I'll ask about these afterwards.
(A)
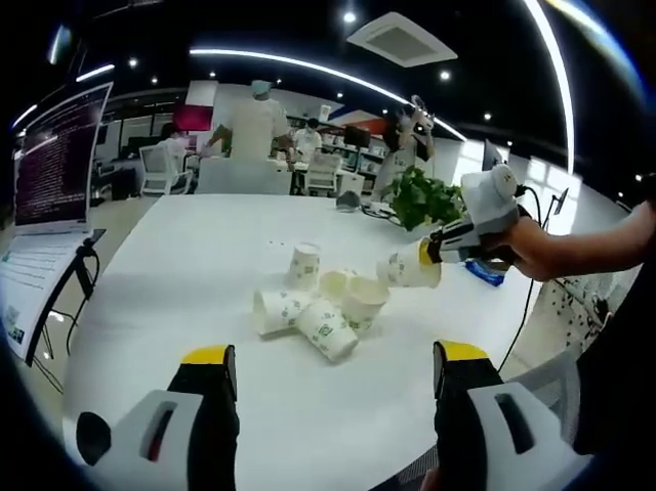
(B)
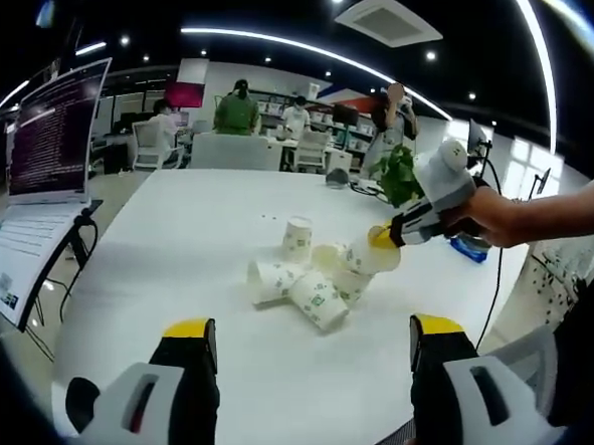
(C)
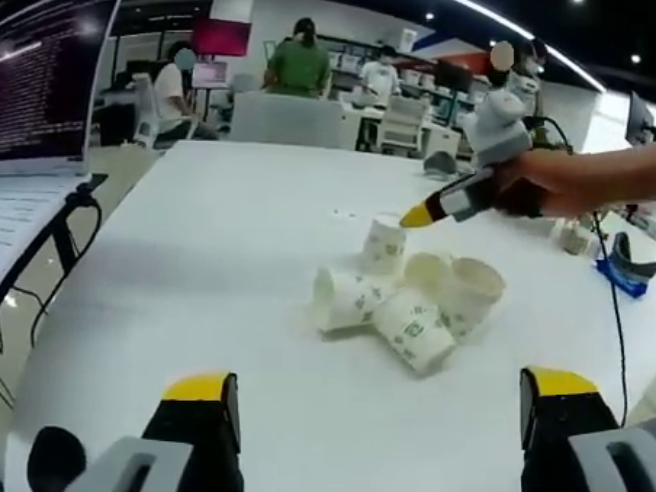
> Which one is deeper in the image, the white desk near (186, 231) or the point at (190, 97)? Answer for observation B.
the point at (190, 97)
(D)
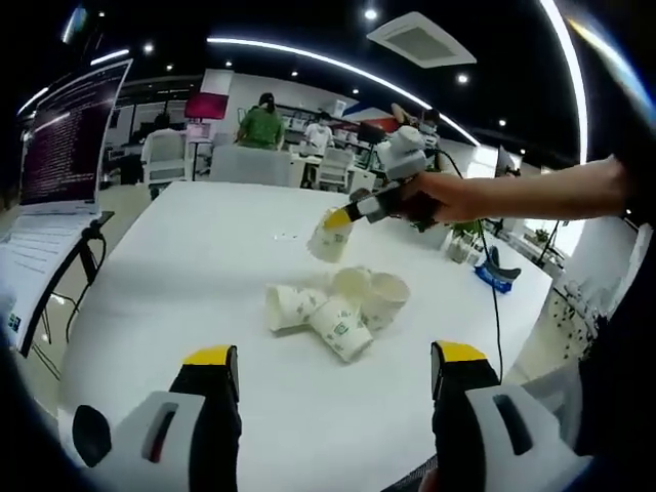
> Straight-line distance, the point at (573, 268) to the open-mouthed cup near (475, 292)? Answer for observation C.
53.1 cm
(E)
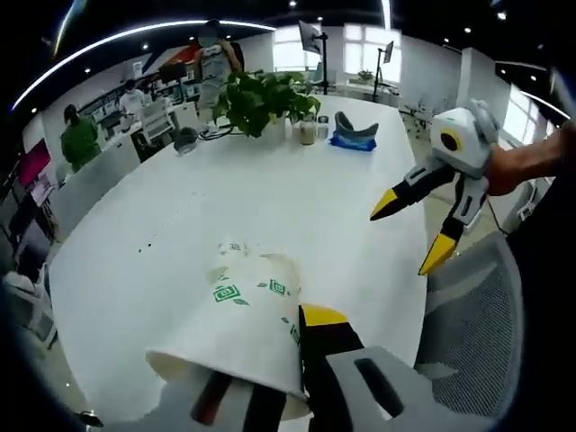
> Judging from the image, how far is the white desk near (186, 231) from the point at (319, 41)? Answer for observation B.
430.6 cm
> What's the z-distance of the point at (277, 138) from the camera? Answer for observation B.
318.7 cm
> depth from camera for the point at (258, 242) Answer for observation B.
52.0 cm
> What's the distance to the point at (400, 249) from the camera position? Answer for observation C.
45.9 cm
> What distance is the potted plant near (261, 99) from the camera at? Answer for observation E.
54.2 cm
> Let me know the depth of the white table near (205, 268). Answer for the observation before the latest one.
40.0 cm
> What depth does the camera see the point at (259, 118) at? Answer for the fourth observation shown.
184.4 cm
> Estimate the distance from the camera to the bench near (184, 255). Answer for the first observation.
46.2 cm
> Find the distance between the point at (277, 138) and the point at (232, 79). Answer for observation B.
233.2 cm
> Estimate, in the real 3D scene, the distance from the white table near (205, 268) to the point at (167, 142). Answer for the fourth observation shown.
195.0 cm
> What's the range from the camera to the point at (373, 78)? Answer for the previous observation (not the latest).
331.0 cm
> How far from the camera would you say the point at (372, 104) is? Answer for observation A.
494.0 cm
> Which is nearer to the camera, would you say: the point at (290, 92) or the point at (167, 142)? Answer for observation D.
the point at (167, 142)
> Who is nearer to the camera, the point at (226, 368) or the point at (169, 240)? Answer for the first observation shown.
the point at (226, 368)
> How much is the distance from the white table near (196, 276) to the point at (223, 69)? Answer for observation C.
272.4 cm
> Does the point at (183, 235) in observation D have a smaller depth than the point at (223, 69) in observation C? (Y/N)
Y
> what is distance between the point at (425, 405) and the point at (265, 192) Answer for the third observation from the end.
57.6 cm
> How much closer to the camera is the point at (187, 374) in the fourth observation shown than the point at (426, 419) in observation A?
14.9 cm
